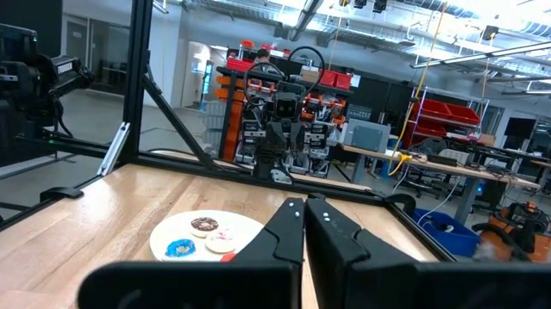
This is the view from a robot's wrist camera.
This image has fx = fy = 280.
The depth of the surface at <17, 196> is 203 cm.
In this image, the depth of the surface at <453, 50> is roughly 457 cm.
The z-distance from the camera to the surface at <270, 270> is 3 cm.
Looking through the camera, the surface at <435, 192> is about 360 cm away.
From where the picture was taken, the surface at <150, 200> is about 56 cm away.
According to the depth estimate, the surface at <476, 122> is 352 cm from the camera.
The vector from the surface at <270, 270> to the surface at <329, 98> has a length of 234 cm.
